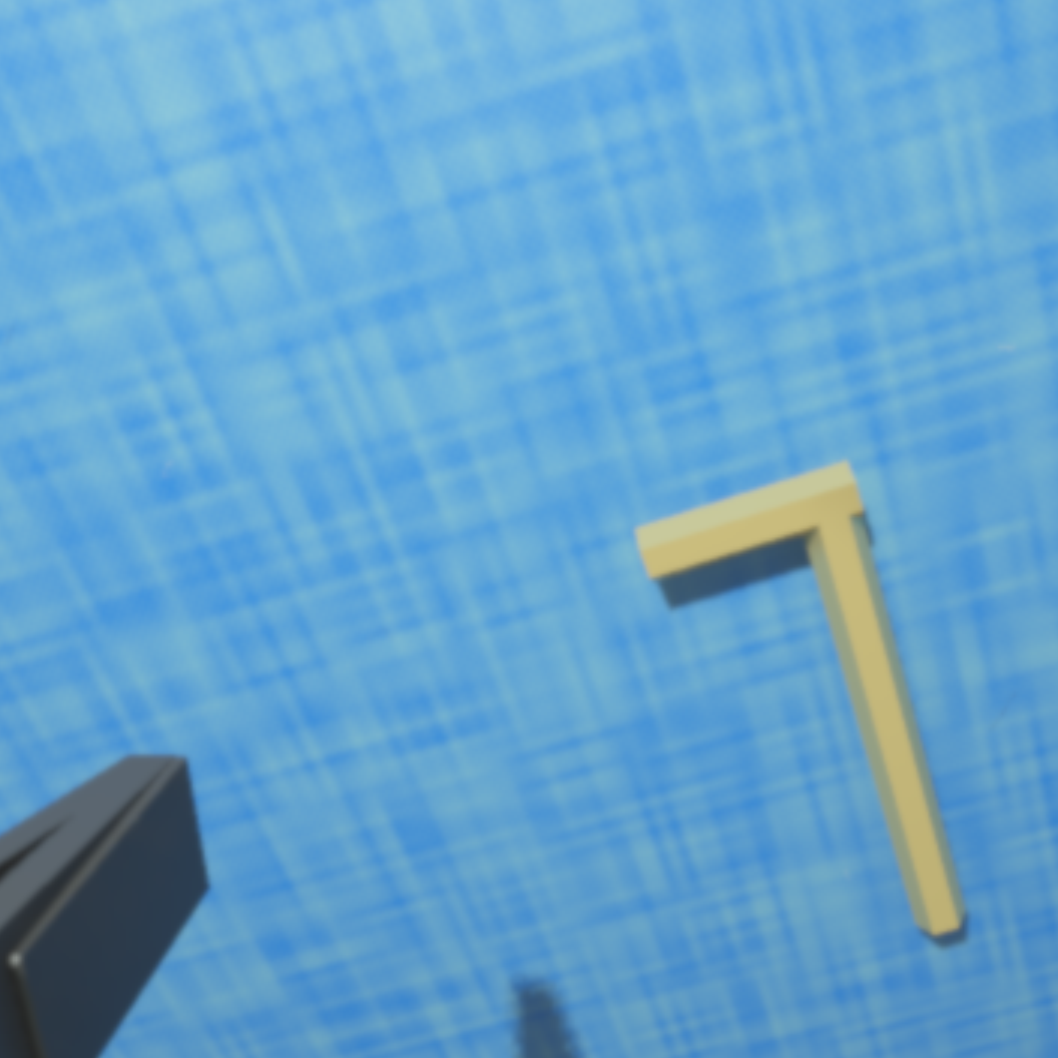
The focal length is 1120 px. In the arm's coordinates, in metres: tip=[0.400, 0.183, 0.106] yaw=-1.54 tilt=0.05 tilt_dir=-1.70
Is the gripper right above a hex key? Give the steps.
Hex key: pixel (858, 650)
Spot straight below the gripper: (716, 573)
Gap right in the image ≈ 0.022 m
Gap up in the image ≈ -0.010 m
Image right, in the arm's axes = (cos(yaw), sin(yaw)) = (cos(-1.54), sin(-1.54)) = (0.031, -1.000)
Image up, in the arm's axes = (-sin(yaw), cos(yaw)) = (1.000, 0.031)
Move = gap right × image right + gap up × image up = 0.022 × (0.031, -1.000) + (-0.010) × (1.000, 0.031) = (-0.009, -0.022) m
Target = tip + move = (0.400, 0.183) + (-0.009, -0.022) = (0.391, 0.161) m
Length of the move = √((-0.009)² + (-0.022)²) = 0.024 m
Lined up (within 0.02 m)? 0.024 ≥ 0.02, so no
